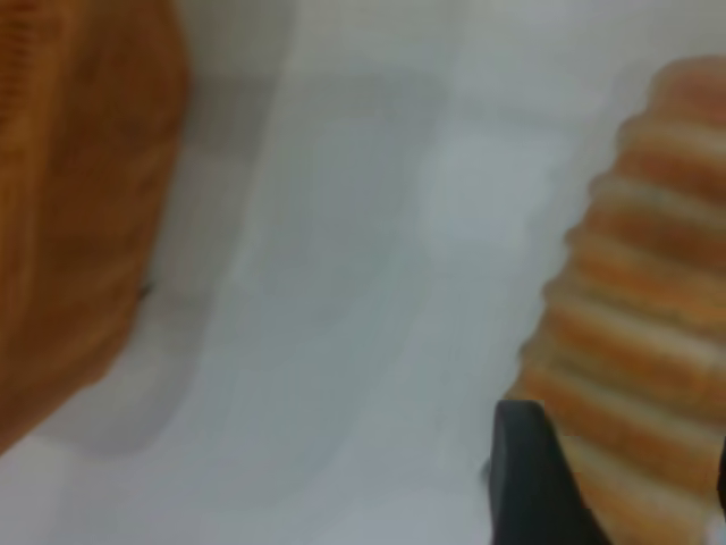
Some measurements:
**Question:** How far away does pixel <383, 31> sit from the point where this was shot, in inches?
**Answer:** ~9.9 inches

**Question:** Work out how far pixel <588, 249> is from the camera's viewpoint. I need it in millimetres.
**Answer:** ~189 millimetres

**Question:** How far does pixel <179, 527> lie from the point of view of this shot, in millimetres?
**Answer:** ~271 millimetres

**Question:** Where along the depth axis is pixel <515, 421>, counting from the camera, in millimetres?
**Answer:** ~113 millimetres

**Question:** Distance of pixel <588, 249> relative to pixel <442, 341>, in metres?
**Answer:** ~0.067 metres

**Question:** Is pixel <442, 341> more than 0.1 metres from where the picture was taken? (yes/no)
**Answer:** Yes

